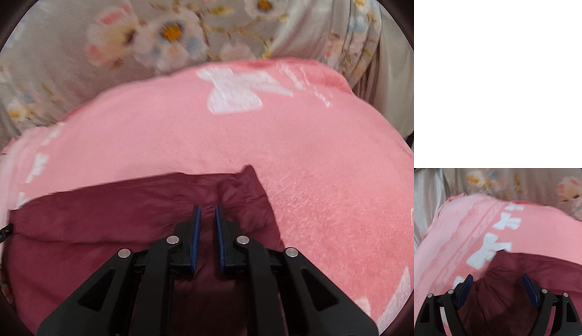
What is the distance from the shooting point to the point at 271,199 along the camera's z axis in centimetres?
15.1

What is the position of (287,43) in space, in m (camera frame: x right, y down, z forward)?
(0.271, -0.419, 0.360)

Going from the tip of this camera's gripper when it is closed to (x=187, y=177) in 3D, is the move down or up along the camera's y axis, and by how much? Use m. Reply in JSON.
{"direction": "up", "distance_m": 0.025}

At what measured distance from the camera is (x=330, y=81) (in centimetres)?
37.9

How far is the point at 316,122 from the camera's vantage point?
234 mm

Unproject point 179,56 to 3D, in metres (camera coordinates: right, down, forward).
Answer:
(-0.086, -0.344, 0.403)

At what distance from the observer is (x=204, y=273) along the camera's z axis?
100 mm

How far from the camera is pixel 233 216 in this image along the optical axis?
0.132m

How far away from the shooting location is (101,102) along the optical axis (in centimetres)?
36.7

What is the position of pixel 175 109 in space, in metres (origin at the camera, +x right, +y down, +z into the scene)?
(-0.060, -0.112, 0.290)

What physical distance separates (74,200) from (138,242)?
0.399 ft

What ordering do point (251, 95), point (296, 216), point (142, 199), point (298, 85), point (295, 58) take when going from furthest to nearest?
point (295, 58)
point (298, 85)
point (251, 95)
point (142, 199)
point (296, 216)

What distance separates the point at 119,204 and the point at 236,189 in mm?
124

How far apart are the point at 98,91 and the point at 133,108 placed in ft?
0.819

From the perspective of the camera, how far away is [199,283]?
0.095 m

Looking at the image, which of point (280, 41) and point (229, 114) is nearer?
point (229, 114)

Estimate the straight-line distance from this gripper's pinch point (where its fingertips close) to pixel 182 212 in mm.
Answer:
26

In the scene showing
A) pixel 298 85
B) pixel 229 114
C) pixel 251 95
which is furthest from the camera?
pixel 298 85

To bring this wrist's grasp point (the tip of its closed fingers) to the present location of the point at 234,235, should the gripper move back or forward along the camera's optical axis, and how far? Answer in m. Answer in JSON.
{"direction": "back", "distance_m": 0.043}

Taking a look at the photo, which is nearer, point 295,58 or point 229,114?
point 229,114

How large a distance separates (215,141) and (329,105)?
12.17 inches

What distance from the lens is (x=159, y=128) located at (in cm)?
26.2

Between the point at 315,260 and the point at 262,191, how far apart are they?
89mm

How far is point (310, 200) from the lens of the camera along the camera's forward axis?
0.141 m

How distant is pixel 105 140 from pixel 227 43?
17.58 inches

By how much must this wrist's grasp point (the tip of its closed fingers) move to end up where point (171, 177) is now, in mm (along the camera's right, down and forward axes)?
(-39, -25, 40)

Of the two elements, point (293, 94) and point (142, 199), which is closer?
point (142, 199)
